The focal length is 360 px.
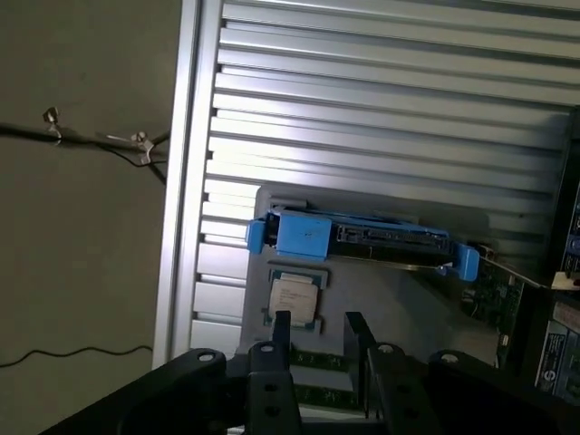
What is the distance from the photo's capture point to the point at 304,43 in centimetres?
31.6

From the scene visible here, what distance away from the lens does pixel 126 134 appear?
1139 millimetres

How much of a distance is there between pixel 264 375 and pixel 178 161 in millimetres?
276

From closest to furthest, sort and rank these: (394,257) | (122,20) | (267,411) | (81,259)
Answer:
(267,411) < (394,257) < (122,20) < (81,259)

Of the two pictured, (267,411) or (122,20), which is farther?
(122,20)

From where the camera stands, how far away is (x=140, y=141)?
80.4cm

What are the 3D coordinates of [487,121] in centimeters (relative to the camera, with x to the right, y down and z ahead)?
(17.7, -9.0, 31.7)

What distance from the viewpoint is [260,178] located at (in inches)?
13.06

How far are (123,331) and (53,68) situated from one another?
0.898 metres

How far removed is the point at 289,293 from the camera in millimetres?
320

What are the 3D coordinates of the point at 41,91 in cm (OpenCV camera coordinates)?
(-81.0, -42.6, 115.0)

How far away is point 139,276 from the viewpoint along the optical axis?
1.190 meters

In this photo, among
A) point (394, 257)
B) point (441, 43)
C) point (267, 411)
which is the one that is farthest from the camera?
point (441, 43)

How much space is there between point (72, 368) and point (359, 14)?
1436 millimetres

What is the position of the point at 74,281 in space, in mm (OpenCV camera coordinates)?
(-736, 205, 1212)

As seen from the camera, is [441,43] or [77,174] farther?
[77,174]

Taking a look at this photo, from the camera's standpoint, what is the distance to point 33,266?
4.002ft

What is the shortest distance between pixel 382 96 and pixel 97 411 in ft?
1.025

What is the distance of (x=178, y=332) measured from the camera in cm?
35.1

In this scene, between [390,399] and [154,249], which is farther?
[154,249]

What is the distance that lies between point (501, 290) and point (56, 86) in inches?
53.54

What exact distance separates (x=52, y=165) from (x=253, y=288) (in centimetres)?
115.8

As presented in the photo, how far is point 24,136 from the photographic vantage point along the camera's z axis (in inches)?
18.07
